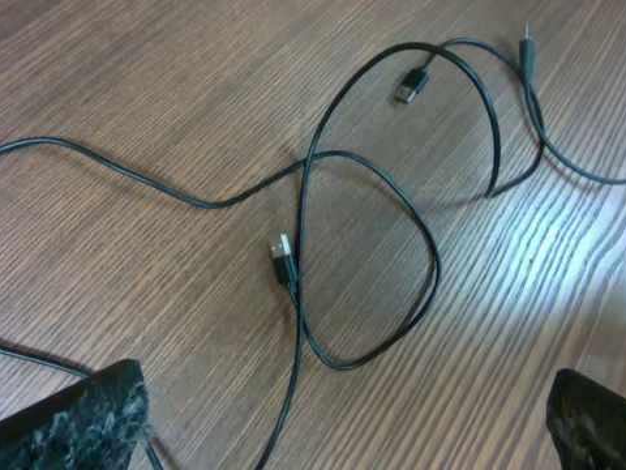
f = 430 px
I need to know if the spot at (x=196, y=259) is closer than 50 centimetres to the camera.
yes

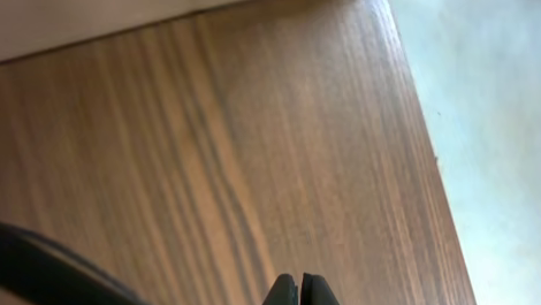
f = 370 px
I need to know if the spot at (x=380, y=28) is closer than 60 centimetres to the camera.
yes

